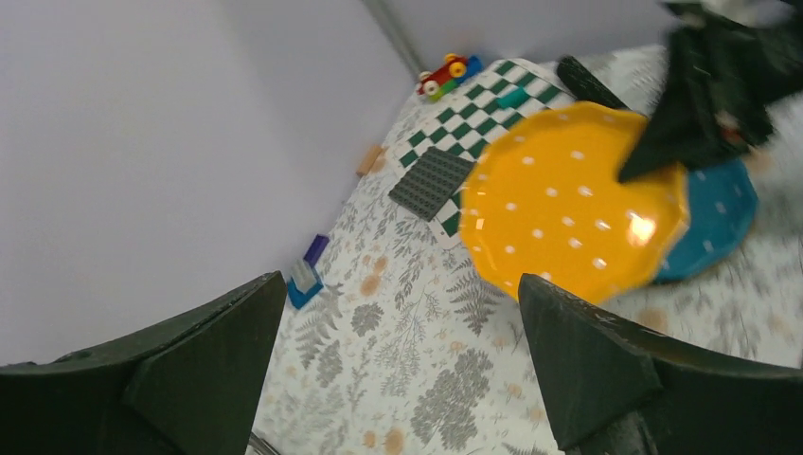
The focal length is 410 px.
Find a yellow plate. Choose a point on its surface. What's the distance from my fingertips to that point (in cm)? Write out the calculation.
Where the fingertips would meet: pixel (397, 283), depth: about 14.9 cm
Yellow plate: pixel (567, 227), depth: about 36.7 cm
Forward = object depth - fingertip depth = 36.7 - 14.9 = 21.8 cm
Right of the fingertips: about 15.1 cm
Down from the fingertips: about -2.3 cm
Total distance = sqrt(forward^2 + right^2 + down^2) = sqrt(21.8^2 + 15.1^2 + (-2.3)^2) = 26.6 cm
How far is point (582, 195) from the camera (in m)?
0.369
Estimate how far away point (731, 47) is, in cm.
28.2
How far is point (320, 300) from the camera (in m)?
0.730
